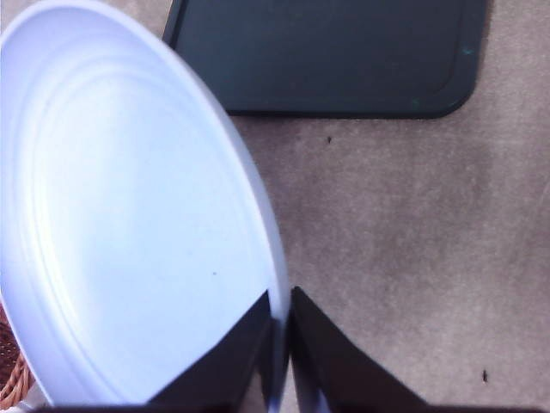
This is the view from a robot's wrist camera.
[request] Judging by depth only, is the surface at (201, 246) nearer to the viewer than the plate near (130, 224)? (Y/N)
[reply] Y
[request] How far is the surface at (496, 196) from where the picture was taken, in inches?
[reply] 8.4
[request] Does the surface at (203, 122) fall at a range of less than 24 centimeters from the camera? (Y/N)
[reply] Y
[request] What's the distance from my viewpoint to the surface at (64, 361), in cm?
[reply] 20.5
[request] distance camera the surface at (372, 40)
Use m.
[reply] 0.264
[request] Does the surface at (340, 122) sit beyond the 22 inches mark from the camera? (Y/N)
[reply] N
